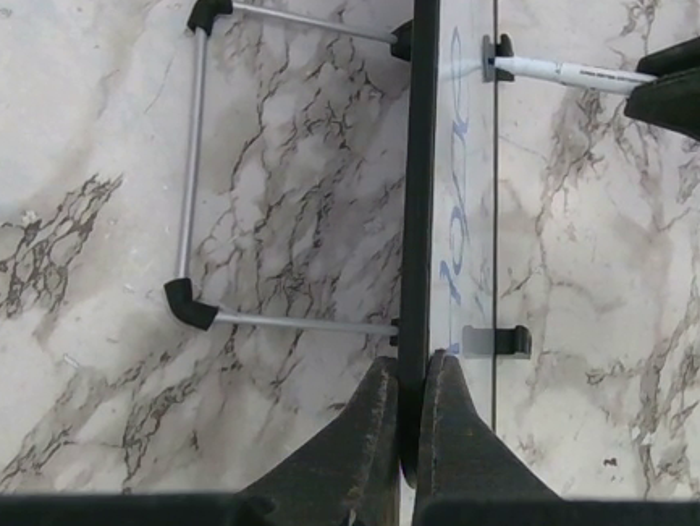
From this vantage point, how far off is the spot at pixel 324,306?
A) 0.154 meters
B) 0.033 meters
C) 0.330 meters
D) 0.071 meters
C
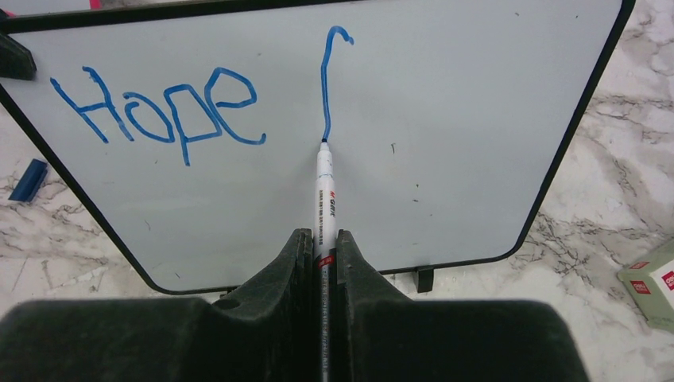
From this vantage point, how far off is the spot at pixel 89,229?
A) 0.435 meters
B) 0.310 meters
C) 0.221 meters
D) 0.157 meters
B
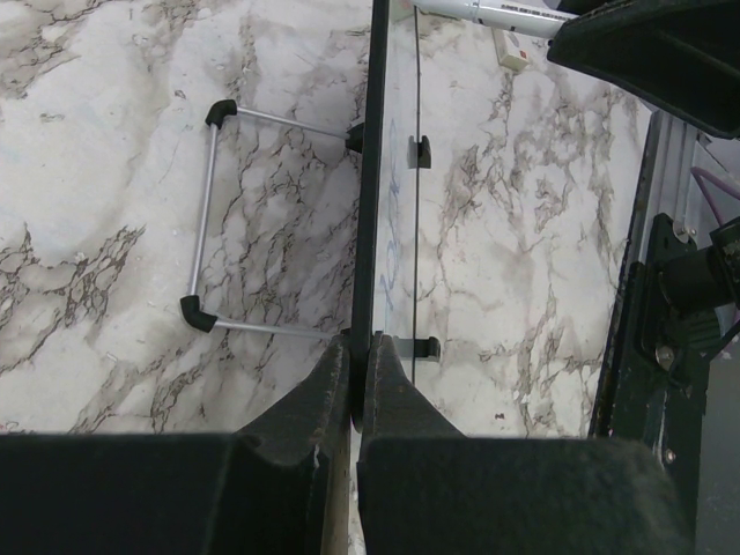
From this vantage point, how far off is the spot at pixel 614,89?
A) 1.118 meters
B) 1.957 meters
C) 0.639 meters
C
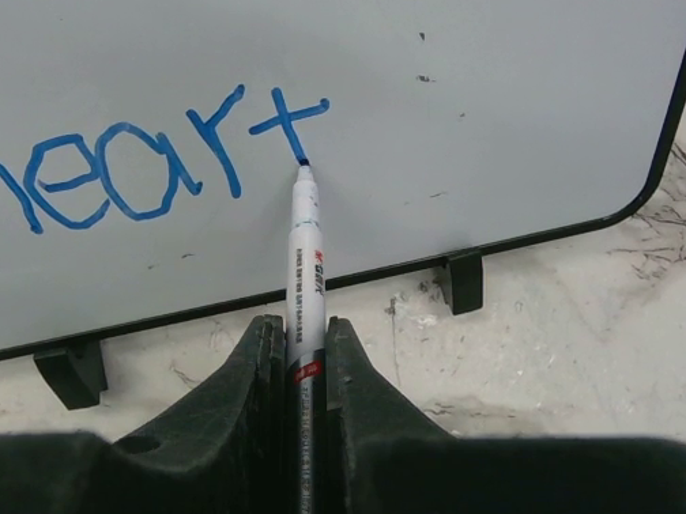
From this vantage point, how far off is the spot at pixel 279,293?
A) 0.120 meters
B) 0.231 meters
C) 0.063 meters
B
